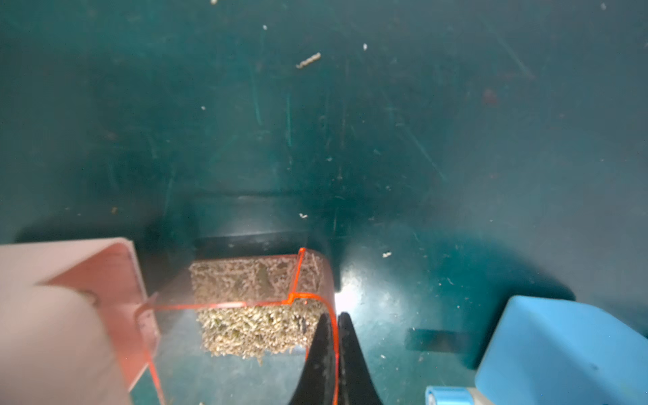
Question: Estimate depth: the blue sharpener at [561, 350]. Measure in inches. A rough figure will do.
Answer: 3

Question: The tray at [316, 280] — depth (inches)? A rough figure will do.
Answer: 4

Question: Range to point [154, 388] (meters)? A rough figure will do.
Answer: 0.12

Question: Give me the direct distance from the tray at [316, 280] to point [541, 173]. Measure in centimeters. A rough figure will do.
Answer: 11

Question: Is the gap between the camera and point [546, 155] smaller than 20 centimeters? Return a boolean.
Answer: True

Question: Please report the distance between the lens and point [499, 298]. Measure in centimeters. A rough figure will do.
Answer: 12

